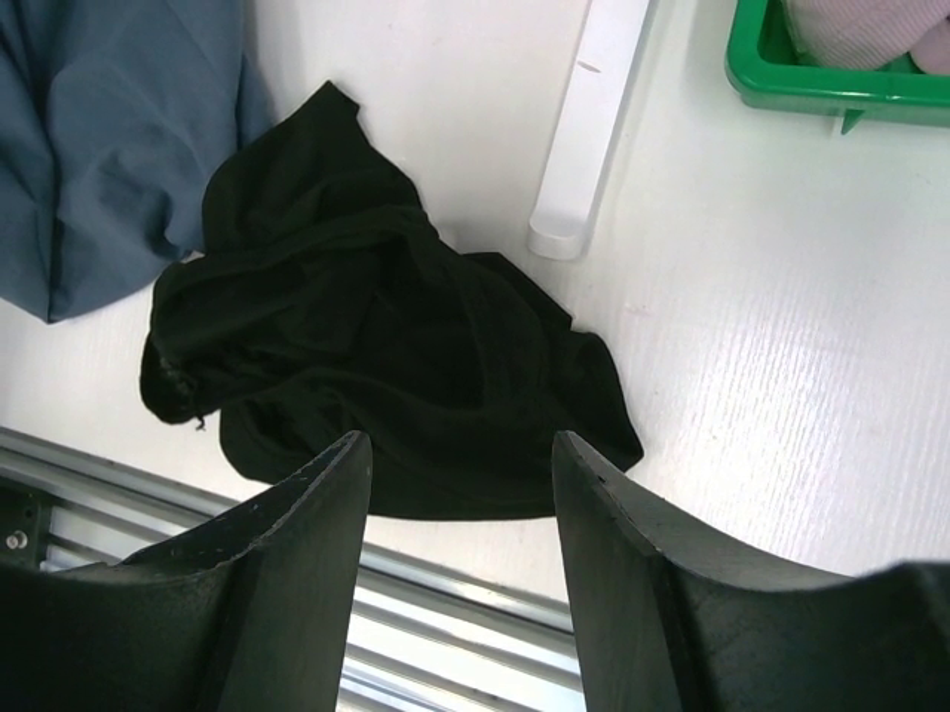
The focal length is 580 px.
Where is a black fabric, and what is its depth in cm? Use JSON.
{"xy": [324, 319], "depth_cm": 28.7}
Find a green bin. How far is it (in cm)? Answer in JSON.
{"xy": [766, 73], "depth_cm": 23.9}
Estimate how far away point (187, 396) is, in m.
0.325
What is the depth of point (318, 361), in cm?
29.6
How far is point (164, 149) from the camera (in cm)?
35.1
